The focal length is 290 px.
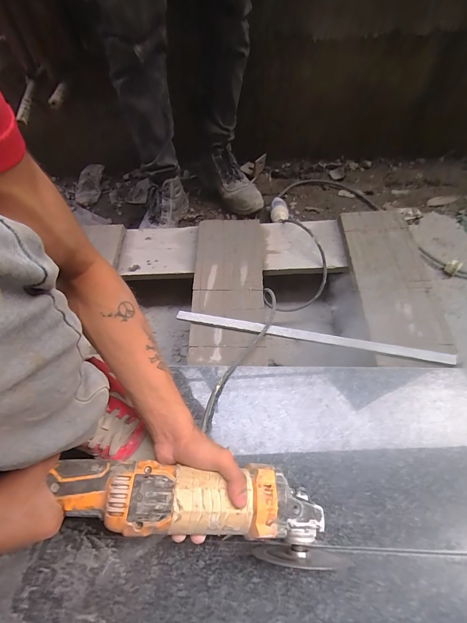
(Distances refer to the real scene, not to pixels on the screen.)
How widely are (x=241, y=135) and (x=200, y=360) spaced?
933 mm

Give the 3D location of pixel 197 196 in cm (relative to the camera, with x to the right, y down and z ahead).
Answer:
(-12.1, -37.9, 96.4)

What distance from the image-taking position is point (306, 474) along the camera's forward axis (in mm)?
411

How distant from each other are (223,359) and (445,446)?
35.6cm

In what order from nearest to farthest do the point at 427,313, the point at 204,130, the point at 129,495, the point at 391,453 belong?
the point at 129,495 < the point at 391,453 < the point at 427,313 < the point at 204,130

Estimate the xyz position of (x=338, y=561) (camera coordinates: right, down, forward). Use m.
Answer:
(0.130, 0.310, 0.361)

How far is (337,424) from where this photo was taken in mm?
441

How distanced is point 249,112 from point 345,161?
368 millimetres

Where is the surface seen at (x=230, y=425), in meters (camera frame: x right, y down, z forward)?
(-0.004, 0.176, 0.449)

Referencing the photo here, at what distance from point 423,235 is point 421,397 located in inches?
21.99

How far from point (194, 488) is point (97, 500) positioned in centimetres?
9.7

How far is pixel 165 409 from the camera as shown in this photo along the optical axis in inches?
13.42

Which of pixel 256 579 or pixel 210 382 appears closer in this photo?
pixel 256 579

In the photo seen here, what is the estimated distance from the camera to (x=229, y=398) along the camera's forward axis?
469 millimetres

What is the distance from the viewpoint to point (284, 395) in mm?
466

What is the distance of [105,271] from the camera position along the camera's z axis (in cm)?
33.6

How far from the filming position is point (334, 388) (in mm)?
466

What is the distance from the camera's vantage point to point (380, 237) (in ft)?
2.088

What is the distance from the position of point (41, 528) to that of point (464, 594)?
472mm

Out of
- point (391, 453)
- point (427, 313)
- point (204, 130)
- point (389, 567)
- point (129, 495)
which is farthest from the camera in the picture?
point (204, 130)

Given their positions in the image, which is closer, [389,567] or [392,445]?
[389,567]

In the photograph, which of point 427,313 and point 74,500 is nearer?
point 74,500

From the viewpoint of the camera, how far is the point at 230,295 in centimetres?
58.9
